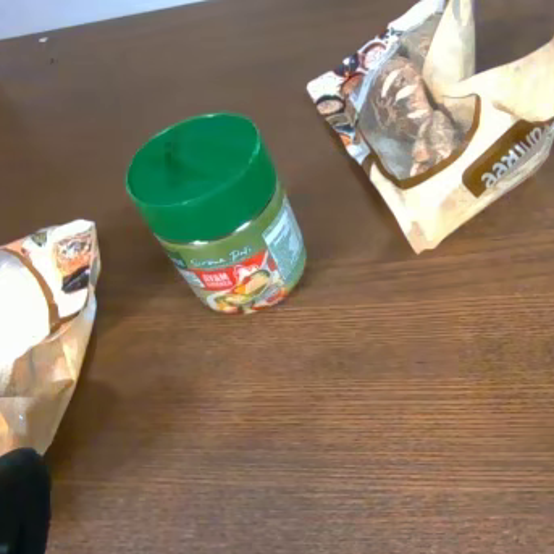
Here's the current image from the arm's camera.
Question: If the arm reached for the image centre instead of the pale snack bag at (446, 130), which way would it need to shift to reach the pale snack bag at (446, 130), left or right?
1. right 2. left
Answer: 1

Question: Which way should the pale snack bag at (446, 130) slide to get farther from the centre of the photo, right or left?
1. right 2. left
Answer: 1

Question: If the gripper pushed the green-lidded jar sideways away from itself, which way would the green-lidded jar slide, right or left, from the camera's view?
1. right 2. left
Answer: 2

